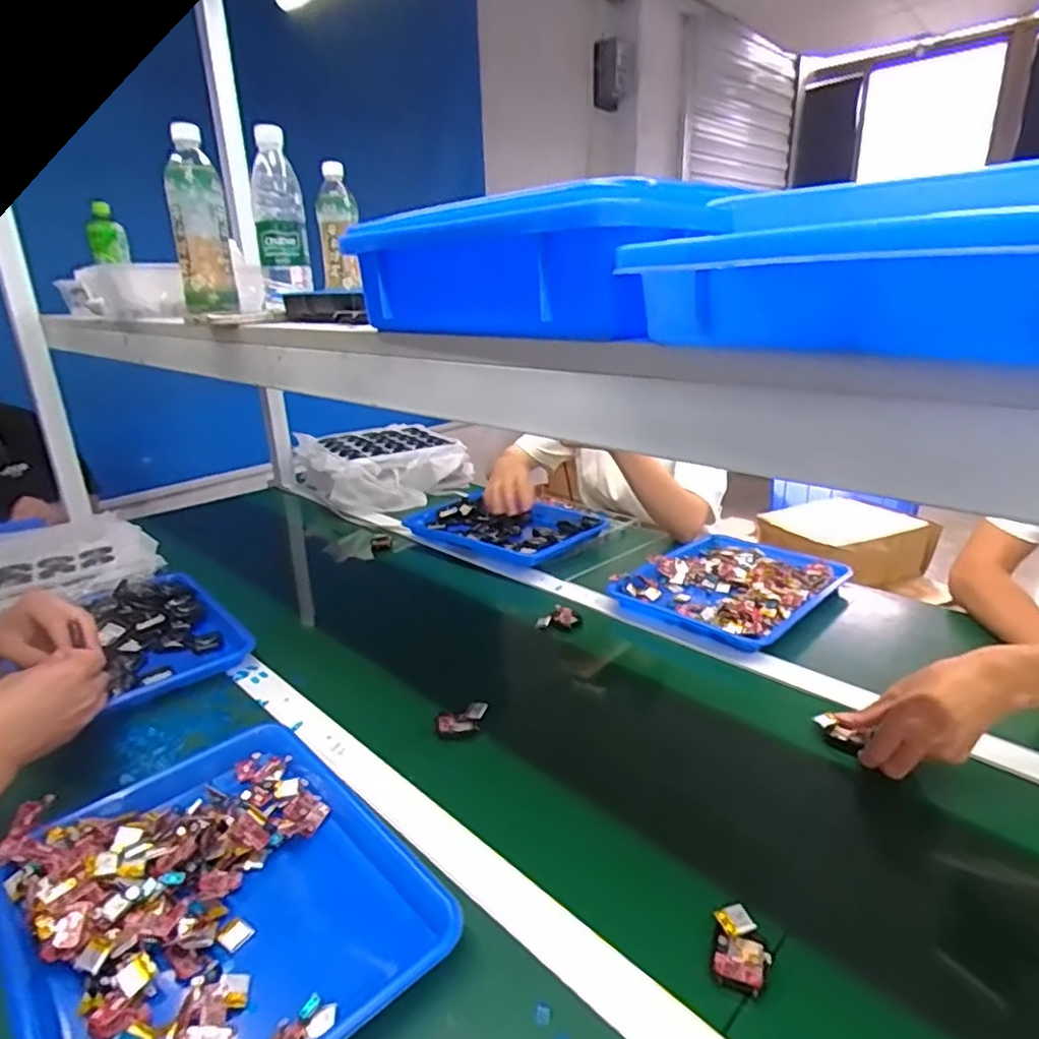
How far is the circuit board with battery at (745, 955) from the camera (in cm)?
45.5
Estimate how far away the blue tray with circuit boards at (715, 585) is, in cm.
97.9
